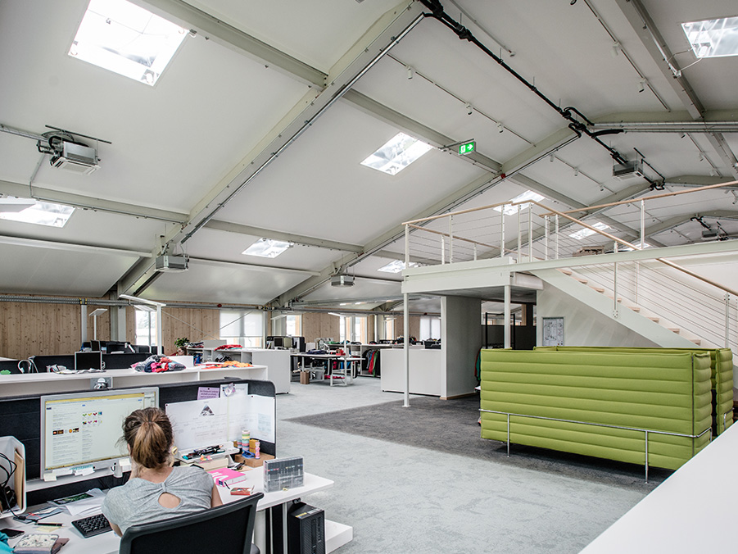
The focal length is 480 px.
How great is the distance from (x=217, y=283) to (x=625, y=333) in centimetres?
990

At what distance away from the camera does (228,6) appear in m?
5.15

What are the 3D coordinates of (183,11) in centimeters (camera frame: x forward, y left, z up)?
(495, 194, 278)

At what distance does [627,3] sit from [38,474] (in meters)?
6.32

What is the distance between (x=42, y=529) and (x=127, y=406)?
0.67 metres

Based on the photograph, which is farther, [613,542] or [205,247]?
[205,247]

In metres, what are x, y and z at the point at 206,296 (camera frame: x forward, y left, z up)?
(14.18, 4.89, -0.58)

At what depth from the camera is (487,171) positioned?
34.4 ft

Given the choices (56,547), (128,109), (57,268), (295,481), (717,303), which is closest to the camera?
(56,547)

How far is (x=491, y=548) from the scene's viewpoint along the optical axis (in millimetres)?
3281

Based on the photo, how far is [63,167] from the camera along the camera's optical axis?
6.38 metres

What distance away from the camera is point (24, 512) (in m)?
2.13

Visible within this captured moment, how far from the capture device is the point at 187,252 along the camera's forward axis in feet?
35.6

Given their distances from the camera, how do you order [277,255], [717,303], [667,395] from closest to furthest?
1. [667,395]
2. [717,303]
3. [277,255]

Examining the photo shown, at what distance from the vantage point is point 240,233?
10.5 metres

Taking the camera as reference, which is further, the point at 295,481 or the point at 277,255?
the point at 277,255

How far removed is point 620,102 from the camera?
7997 millimetres

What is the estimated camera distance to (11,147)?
647cm

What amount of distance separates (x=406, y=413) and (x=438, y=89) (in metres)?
5.29

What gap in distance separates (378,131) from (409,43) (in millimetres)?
1973

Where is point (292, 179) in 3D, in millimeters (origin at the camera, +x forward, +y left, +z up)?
(8990, 1455, 1833)

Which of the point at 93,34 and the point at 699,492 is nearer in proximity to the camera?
the point at 699,492

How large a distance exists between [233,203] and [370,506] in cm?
702
